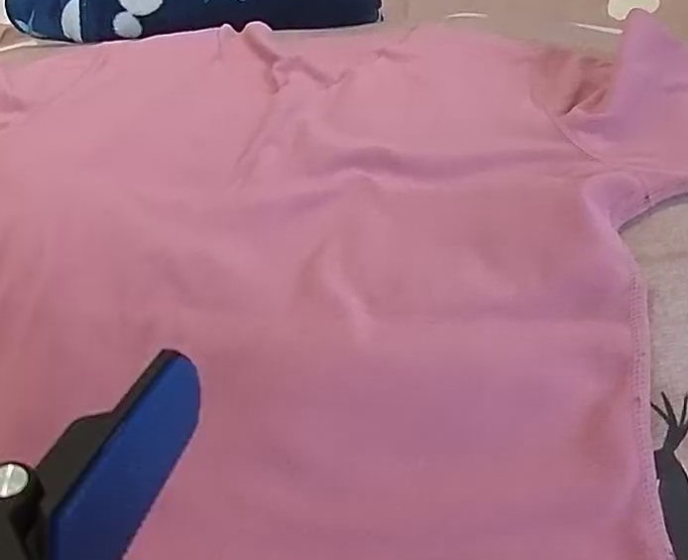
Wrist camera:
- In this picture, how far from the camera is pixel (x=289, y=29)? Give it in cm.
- 48.3 cm
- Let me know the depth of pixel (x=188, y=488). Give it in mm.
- 200 mm
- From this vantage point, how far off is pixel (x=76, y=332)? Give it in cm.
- 24.6 cm
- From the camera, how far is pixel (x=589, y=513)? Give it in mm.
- 177 mm
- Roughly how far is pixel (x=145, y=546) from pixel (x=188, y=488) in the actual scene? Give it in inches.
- 1.1 in
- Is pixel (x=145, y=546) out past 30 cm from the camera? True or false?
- false
